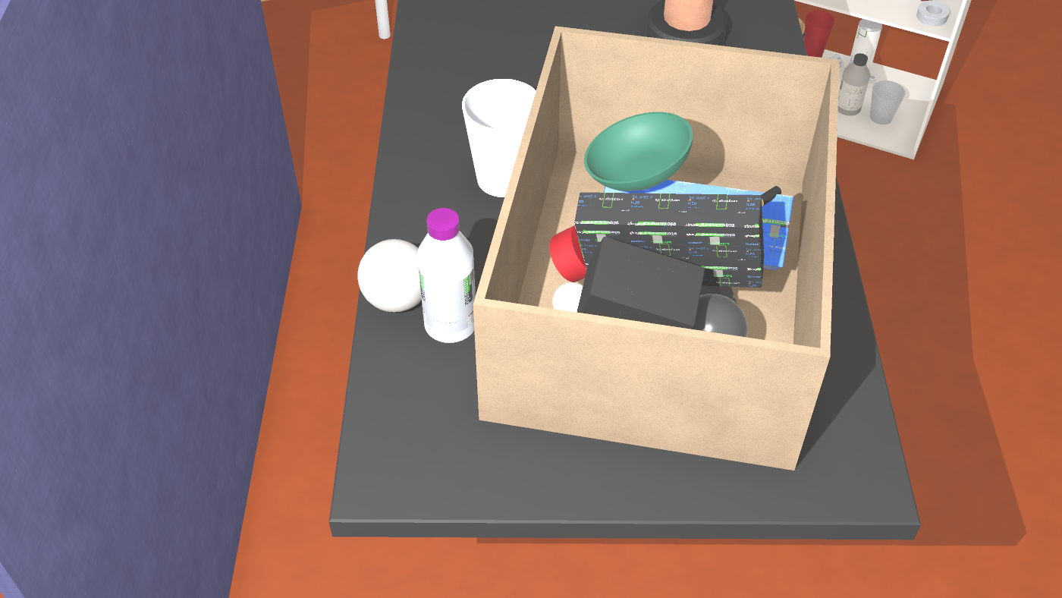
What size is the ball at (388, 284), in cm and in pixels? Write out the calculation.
Physical size ≈ 7.1 cm
Edge pixels: (385, 240), (391, 311)
Apparent size = √((391 − 385)² + (311 − 240)²) = 71 px
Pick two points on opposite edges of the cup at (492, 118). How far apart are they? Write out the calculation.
Physical size ≈ 10.9 cm
Edge pixels: (476, 174), (504, 79)
Apparent size = √((504 − 476)² + (174 − 79)²) = 99 px
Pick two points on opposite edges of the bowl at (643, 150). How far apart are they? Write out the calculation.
Physical size ≈ 11.2 cm
Edge pixels: (588, 172), (692, 131)
Apparent size = √((692 − 588)² + (172 − 131)²) = 112 px
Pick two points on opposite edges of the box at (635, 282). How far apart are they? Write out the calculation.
Physical size ≈ 10.3 cm
Edge pixels: (586, 273), (699, 294)
Apparent size = √((699 − 586)² + (294 − 273)²) = 115 px
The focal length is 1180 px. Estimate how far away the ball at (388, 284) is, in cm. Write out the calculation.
Distance from the camera = focal length × physical size ÷ apparent size = 1180 × 7.1 ÷ 71 = 118.0 cm
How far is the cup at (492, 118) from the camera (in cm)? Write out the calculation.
Distance from the camera = focal length × physical size ÷ apparent size = 1180 × 10.9 ÷ 99 = 129.9 cm
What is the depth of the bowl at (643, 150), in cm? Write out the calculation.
Distance from the camera = focal length × physical size ÷ apparent size = 1180 × 11.2 ÷ 112 = 118.0 cm
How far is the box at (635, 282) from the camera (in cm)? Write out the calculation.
Distance from the camera = focal length × physical size ÷ apparent size = 1180 × 10.3 ÷ 115 = 105.7 cm
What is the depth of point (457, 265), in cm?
111.7
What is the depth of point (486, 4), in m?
1.575
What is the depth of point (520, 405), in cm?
110.2
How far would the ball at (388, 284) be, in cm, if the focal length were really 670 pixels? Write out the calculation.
Distance from the camera = focal length × physical size ÷ apparent size = 670 × 7.1 ÷ 71 = 67.0 cm
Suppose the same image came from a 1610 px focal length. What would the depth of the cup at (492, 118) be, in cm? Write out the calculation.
Distance from the camera = focal length × physical size ÷ apparent size = 1610 × 10.9 ÷ 99 = 177.3 cm
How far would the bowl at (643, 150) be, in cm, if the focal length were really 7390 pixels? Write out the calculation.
Distance from the camera = focal length × physical size ÷ apparent size = 7390 × 11.2 ÷ 112 = 739.0 cm
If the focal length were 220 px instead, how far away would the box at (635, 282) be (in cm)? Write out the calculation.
Distance from the camera = focal length × physical size ÷ apparent size = 220 × 10.3 ÷ 115 = 19.7 cm
